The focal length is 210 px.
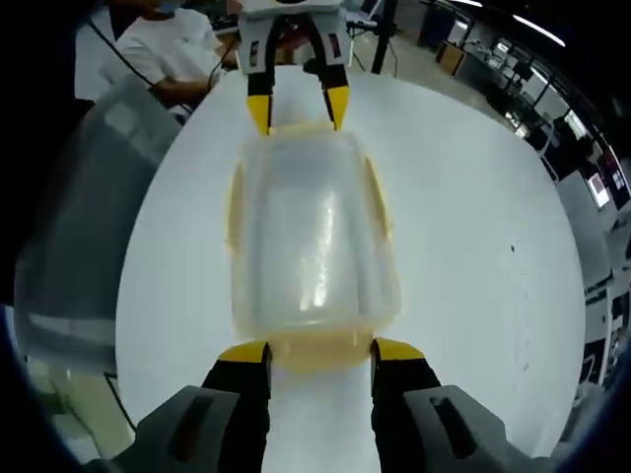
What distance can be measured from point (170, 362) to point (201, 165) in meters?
0.258

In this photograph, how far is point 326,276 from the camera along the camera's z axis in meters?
0.169

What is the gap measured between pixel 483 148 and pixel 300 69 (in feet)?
1.590

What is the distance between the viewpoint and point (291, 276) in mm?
171

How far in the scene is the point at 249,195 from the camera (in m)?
0.207

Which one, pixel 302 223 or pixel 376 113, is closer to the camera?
pixel 302 223

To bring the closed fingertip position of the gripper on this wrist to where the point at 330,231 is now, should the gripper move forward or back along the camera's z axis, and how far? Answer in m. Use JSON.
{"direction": "forward", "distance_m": 0.057}

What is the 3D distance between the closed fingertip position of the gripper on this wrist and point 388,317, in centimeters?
8.5

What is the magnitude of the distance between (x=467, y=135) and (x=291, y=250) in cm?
48.2

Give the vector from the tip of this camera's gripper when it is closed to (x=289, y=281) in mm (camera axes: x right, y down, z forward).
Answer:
(-35, -23, 41)

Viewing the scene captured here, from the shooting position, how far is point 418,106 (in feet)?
1.183

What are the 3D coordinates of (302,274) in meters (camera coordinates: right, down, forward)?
(-0.014, 0.026, 0.170)

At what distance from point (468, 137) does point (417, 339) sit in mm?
451

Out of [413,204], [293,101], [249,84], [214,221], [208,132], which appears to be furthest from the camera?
[293,101]

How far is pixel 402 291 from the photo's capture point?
8.10 inches

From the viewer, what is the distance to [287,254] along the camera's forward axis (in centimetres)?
17.7

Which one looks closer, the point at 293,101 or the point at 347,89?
the point at 347,89

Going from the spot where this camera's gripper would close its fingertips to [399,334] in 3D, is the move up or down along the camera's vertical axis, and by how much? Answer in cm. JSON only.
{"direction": "down", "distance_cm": 3.9}

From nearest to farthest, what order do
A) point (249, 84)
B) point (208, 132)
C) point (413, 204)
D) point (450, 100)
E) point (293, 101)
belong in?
point (249, 84), point (413, 204), point (208, 132), point (293, 101), point (450, 100)

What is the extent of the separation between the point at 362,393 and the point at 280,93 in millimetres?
489

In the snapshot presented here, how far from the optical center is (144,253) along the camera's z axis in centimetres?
19.6

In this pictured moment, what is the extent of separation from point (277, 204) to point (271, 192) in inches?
0.66

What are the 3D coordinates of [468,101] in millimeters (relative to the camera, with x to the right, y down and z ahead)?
(2339, -2191, 2052)

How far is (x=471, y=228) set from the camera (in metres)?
0.245

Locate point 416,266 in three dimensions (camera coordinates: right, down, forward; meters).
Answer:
(0.111, 0.027, 0.217)

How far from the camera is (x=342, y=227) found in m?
0.188

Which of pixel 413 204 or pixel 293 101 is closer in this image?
pixel 413 204
